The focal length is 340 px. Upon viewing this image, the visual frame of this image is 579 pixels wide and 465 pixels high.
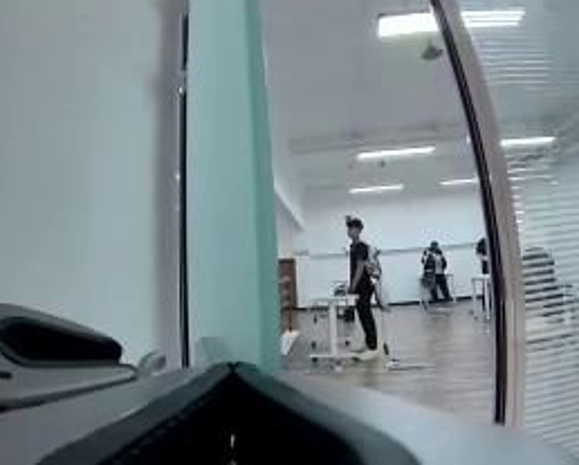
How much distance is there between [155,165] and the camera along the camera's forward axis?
3.102 ft

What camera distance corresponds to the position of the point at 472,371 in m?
3.102

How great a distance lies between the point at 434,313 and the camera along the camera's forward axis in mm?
4532

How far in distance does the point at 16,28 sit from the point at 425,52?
3.232m

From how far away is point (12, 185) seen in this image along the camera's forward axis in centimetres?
45.3

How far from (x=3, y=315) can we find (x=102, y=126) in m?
0.660

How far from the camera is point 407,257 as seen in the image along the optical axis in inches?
176.16

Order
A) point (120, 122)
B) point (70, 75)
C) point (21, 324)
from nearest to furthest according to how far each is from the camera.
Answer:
point (21, 324), point (70, 75), point (120, 122)

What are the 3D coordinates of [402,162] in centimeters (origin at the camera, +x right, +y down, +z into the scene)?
(148.9, -88.3, 432.7)

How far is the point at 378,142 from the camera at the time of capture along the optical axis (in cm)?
400.9

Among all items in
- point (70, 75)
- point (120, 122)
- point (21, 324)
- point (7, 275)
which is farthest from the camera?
point (120, 122)

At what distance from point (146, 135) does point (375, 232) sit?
386.9 cm

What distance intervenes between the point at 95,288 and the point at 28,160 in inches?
12.36

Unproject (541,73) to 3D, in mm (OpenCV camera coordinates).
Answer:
(805, -469, 888)

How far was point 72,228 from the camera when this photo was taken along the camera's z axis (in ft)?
1.986

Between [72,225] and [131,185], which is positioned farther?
[131,185]

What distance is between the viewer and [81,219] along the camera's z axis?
24.85 inches

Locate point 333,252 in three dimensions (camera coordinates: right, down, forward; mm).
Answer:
(569, 265, 4443)

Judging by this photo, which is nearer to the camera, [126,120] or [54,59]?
[54,59]

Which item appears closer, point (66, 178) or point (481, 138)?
point (66, 178)

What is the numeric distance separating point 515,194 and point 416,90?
3058 mm

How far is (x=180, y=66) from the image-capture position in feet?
3.397

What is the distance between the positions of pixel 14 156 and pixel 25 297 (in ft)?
0.813
